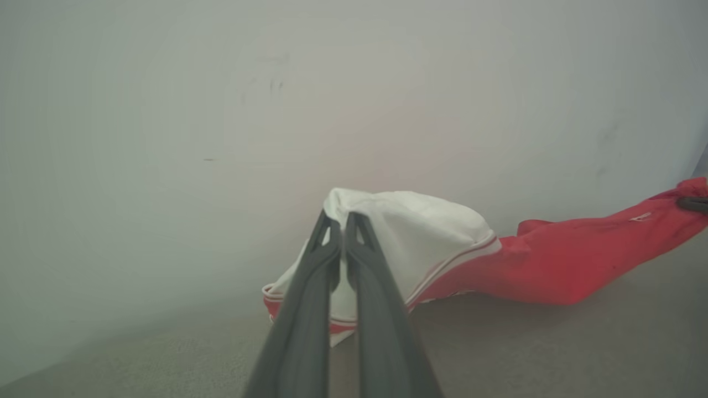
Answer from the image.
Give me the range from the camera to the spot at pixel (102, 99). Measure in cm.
32.7

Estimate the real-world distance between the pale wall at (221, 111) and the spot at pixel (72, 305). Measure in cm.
41.4

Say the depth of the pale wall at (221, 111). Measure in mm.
365

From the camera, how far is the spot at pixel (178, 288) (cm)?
44.3

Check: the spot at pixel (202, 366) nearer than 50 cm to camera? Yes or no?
Yes.

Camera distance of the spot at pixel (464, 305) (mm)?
320

